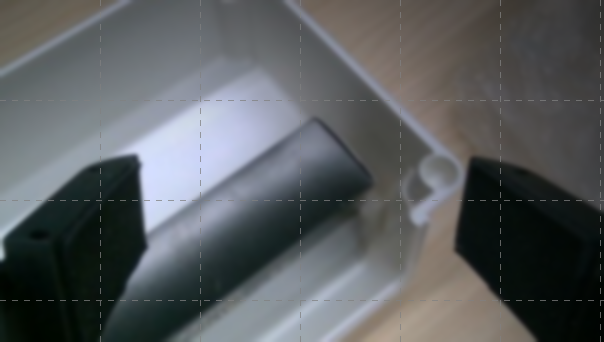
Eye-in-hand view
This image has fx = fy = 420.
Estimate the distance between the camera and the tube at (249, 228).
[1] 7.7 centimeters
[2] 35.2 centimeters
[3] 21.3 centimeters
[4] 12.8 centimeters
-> 3
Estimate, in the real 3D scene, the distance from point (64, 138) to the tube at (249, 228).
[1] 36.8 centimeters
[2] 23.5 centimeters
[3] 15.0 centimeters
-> 3
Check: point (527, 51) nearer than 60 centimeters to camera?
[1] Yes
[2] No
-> 1
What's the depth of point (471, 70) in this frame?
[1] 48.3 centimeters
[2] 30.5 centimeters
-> 2
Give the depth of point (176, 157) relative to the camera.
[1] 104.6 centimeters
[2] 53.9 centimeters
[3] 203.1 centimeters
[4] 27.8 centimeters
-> 4
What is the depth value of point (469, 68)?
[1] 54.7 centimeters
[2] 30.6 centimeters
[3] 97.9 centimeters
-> 2
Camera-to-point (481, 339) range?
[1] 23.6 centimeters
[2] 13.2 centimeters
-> 1
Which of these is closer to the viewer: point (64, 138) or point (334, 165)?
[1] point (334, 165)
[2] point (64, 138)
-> 1
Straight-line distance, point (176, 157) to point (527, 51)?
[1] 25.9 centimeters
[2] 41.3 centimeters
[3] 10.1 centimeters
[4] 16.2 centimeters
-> 1
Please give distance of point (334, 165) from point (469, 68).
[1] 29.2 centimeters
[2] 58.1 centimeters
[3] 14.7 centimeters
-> 3
